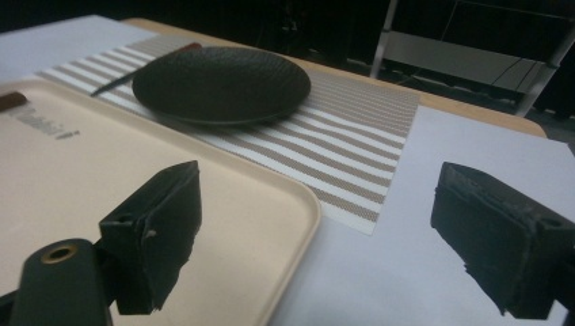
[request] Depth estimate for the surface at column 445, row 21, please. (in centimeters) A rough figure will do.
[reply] 161 cm.
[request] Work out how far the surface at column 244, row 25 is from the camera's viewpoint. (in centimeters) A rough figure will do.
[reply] 158 cm.
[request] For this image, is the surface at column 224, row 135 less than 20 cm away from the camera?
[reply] No.
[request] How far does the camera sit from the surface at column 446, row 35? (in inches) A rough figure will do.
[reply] 65 in.
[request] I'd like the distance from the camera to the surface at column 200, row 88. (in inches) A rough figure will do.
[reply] 14 in.
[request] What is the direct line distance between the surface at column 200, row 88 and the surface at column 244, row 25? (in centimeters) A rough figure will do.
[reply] 139 cm.
